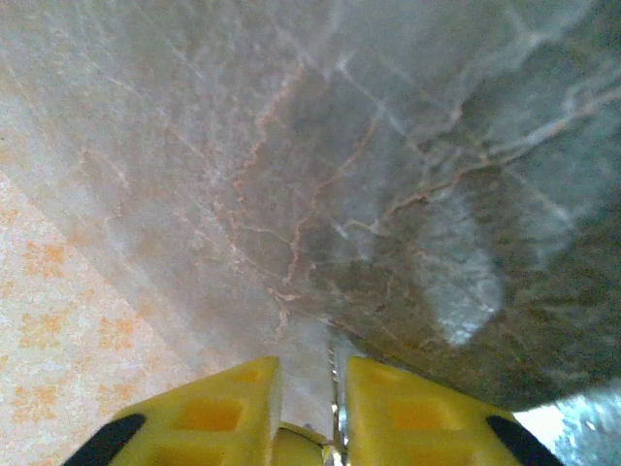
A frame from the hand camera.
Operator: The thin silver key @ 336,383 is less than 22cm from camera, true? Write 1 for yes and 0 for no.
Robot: 1
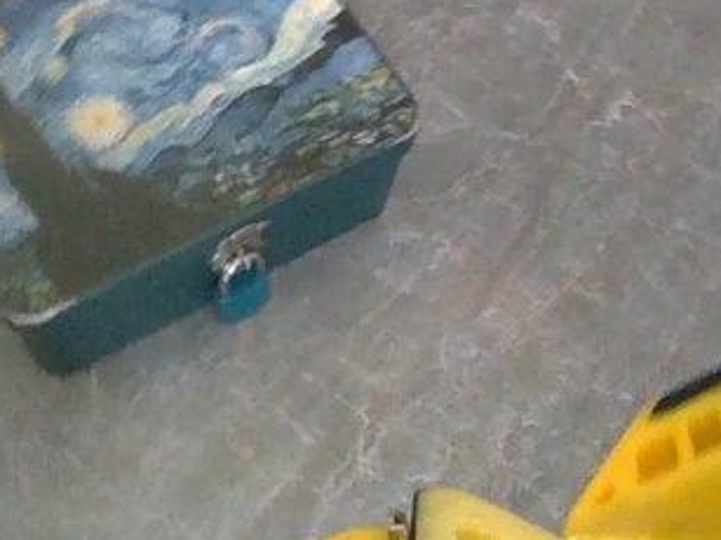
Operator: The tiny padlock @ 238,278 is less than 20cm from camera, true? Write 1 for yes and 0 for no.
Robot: 0
